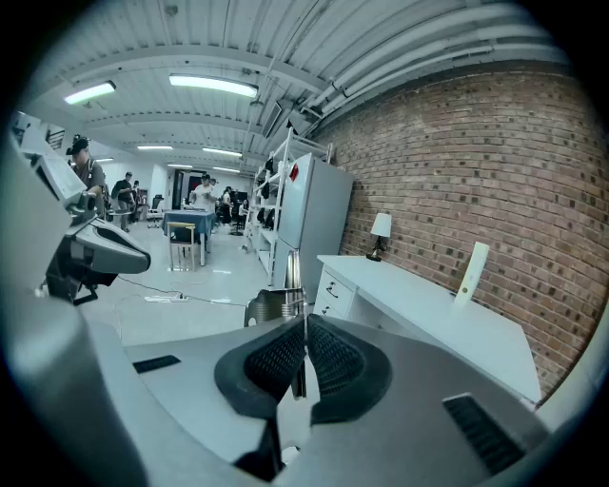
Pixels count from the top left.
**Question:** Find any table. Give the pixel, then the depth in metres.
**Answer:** (428, 308), 0.47 m

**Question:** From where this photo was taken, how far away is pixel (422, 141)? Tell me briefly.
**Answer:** Relative to the camera, pixel (422, 141) sits at a depth of 0.81 m.

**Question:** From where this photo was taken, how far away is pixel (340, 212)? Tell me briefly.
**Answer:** Relative to the camera, pixel (340, 212) sits at a depth of 1.42 m.

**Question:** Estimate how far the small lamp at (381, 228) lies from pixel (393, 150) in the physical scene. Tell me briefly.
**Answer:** The distance of pixel (393, 150) from the small lamp at (381, 228) is about 0.75 m.

